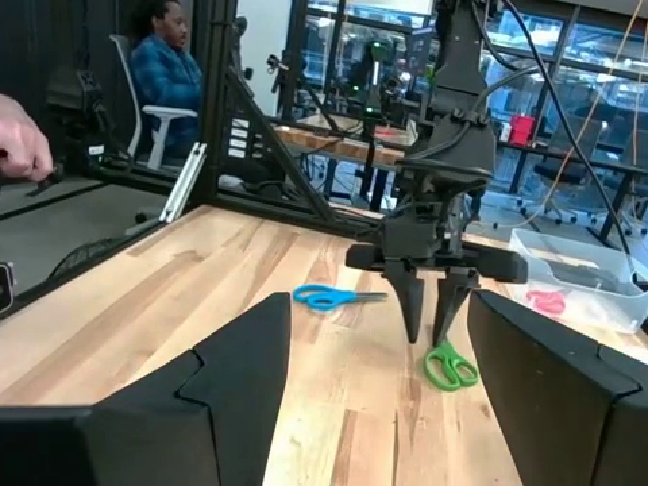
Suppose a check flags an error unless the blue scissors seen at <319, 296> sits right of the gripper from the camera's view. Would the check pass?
no
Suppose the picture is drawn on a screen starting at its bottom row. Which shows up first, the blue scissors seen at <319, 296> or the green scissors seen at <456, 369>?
the green scissors
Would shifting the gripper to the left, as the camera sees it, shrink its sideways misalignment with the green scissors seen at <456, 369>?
no
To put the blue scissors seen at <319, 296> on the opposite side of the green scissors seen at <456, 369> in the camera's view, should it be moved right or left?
right
